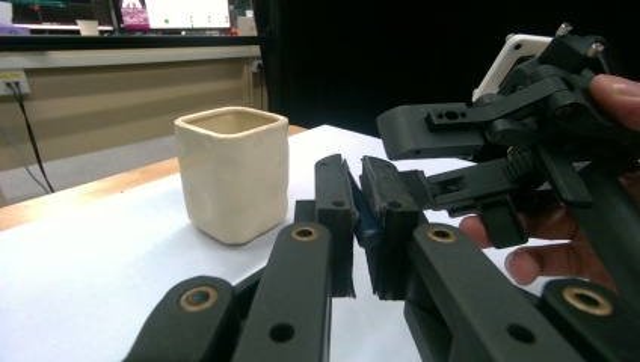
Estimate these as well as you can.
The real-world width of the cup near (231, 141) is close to 9.7 centimeters.
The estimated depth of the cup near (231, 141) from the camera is 25.5 centimeters.
